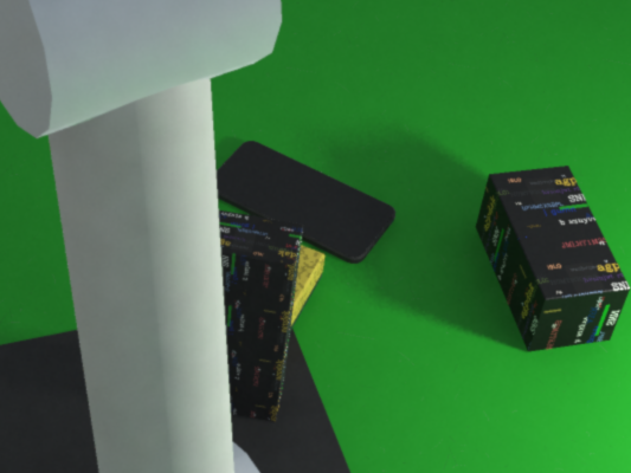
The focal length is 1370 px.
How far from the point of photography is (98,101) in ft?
1.850

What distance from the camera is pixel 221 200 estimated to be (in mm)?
1185

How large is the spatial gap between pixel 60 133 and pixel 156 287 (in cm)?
9.1

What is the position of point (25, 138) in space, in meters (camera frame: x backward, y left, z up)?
(-1.216, 0.256, 0.086)

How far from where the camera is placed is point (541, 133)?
128.3 centimetres

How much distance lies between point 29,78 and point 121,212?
0.283ft

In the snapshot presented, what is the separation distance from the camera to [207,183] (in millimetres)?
642

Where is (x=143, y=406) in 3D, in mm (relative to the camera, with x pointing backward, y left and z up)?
(-702, 87, -86)

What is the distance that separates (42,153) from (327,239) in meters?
0.265

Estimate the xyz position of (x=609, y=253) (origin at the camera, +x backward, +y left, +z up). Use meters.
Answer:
(-1.093, -0.235, -0.014)

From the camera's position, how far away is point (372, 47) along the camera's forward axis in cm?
134.5

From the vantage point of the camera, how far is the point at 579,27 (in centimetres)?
139.7

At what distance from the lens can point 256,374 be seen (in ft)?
3.266

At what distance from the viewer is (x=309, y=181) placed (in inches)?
47.27

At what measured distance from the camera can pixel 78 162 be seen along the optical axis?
61.1 centimetres

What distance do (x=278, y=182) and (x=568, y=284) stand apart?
0.277 meters
